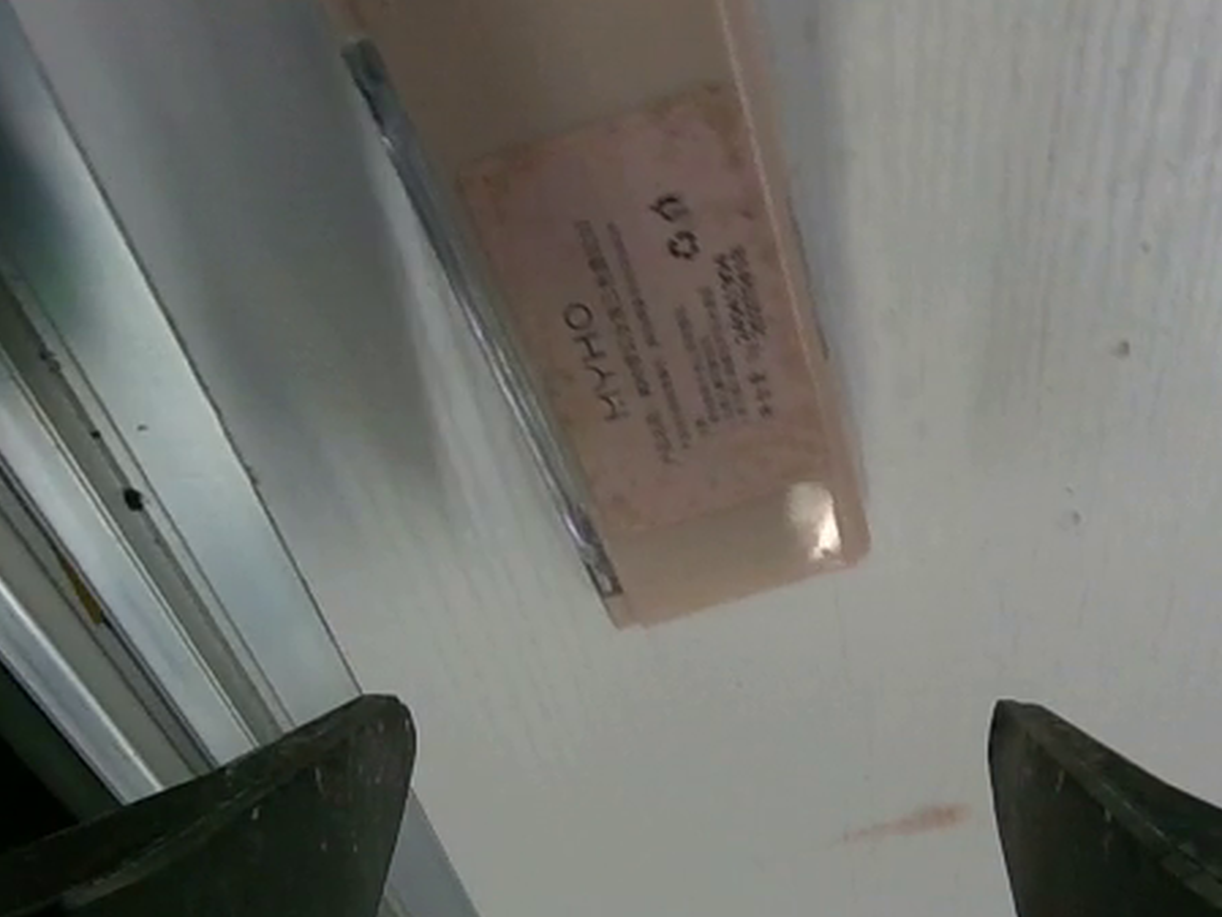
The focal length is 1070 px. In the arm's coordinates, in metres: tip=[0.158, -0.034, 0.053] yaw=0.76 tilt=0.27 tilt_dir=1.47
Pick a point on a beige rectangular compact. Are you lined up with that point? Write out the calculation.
Beige rectangular compact: pixel (570, 99)
Going straight down, the gripper lands at: (659, 565)
Offset right in the image ≈ -0.008 m
Offset up in the image ≈ 0.073 m
Image right, in the arm's axes = (cos(yaw), sin(yaw)) = (cos(0.76), sin(0.76)) = (0.725, 0.689)
Image up, in the arm's axes = (-sin(yaw), cos(yaw)) = (-0.689, 0.725)
Move = offset right * image right + offset up * image up = -0.008 * (0.725, 0.689) + 0.073 * (-0.689, 0.725) = (-0.056, 0.047) m
Target = tip + move = (0.158, -0.034) + (-0.056, 0.047) = (0.102, 0.013) m
Length of the move = sqrt((-0.056)^2 + 0.047^2) = 0.073 m
Lined up (within 0.02 m)? 0.073 >= 0.02, so no
